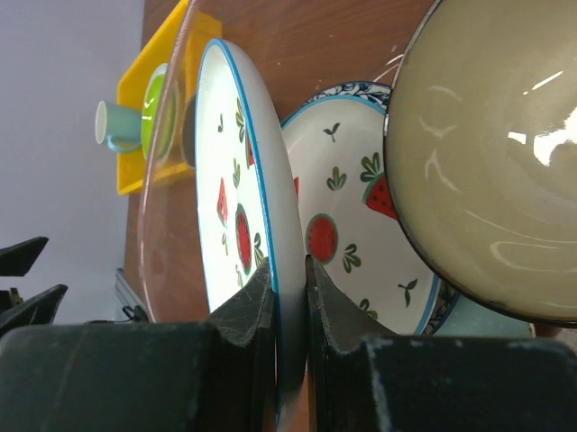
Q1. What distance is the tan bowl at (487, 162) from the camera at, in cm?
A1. The depth is 16.1 cm.

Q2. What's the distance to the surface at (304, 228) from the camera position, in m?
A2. It's 0.298 m away.

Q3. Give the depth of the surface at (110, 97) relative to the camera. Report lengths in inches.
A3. Its depth is about 33.2 in.

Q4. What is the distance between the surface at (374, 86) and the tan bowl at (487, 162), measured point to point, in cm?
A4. It comes to 11.2 cm.

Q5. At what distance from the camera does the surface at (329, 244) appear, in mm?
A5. Depth: 272 mm.

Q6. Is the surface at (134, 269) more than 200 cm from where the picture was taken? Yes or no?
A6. No.

